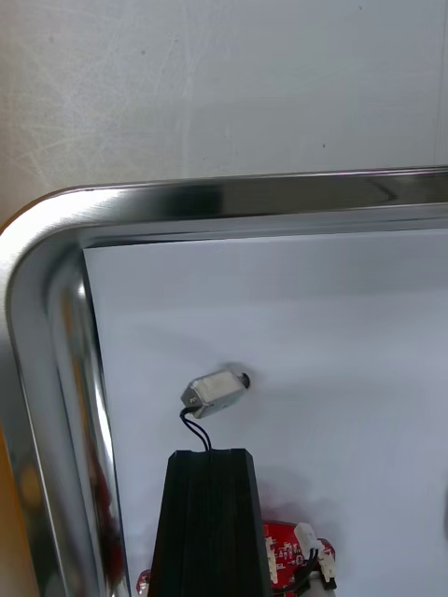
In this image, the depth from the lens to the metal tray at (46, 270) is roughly 5 inches.
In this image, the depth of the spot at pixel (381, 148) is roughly 5 inches.
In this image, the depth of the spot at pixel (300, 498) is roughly 7 inches.
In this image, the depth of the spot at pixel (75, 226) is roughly 4 inches.
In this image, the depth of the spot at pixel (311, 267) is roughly 6 inches.
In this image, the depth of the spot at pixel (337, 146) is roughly 5 inches.
